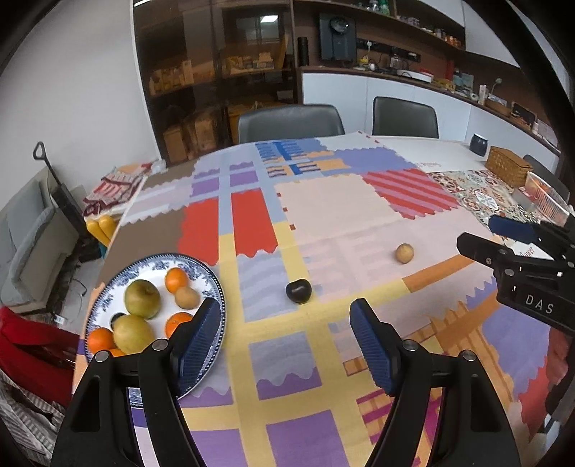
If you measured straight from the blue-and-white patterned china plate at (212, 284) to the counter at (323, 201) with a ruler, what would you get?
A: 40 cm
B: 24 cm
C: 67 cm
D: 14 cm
B: 24 cm

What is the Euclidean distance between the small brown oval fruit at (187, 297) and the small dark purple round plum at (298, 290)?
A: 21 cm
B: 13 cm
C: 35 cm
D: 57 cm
B: 13 cm

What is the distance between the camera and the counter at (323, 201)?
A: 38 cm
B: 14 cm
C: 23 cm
A: 38 cm

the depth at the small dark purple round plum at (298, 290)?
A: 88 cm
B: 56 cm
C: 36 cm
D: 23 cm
D: 23 cm

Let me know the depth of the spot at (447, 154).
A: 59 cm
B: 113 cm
A: 59 cm

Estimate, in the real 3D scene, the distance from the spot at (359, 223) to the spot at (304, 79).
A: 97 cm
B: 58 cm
A: 97 cm

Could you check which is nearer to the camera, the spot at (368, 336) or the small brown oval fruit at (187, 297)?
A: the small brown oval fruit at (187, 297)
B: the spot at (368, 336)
B: the spot at (368, 336)

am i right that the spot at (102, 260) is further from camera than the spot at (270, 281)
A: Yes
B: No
A: Yes

